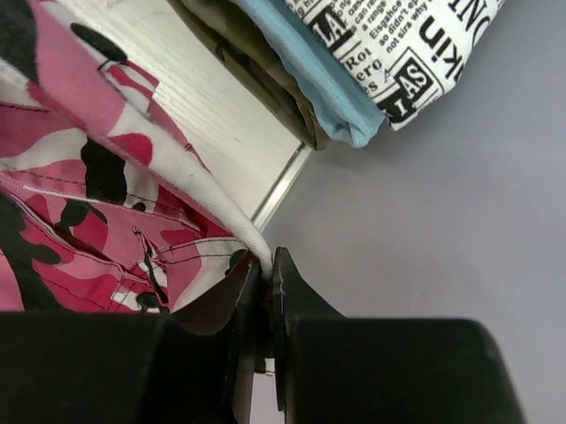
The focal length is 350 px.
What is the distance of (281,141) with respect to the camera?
296 mm

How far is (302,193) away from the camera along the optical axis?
0.316m

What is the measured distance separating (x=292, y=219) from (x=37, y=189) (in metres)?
0.193

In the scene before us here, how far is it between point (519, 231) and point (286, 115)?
18.4 centimetres

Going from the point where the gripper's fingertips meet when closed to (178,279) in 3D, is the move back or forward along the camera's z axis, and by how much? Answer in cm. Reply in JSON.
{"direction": "forward", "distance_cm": 7.4}

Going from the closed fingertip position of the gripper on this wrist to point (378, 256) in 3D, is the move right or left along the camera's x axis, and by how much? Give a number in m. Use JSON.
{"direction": "right", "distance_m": 0.073}

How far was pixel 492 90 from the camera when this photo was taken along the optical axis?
23.7cm

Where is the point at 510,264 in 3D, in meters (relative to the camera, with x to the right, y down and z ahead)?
(0.118, 0.025, 0.178)

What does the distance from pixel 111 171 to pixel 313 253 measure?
0.163 meters

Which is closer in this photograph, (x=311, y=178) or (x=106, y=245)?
(x=106, y=245)

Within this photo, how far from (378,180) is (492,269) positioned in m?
0.113

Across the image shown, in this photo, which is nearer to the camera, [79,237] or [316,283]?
[79,237]

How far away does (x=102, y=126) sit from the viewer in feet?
0.330

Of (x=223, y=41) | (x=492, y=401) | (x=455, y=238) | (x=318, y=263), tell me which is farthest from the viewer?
(x=318, y=263)

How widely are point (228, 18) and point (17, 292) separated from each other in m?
0.232

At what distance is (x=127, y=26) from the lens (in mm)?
225

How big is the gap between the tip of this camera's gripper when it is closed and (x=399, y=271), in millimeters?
112

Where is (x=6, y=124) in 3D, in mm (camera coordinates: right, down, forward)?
(-155, -52, 192)

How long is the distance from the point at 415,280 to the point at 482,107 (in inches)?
5.11

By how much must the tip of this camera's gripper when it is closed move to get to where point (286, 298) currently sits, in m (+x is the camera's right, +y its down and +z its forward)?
(0.007, 0.004, -0.060)

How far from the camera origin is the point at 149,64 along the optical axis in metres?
0.236

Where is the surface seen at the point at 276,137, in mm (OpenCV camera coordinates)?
(-6, -68, 293)

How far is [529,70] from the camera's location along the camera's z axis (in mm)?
222

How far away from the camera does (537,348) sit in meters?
0.153

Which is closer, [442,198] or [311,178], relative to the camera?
[442,198]

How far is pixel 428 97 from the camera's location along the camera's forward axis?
19.4 cm

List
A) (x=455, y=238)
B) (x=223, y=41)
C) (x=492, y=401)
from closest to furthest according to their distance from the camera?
1. (x=492, y=401)
2. (x=455, y=238)
3. (x=223, y=41)
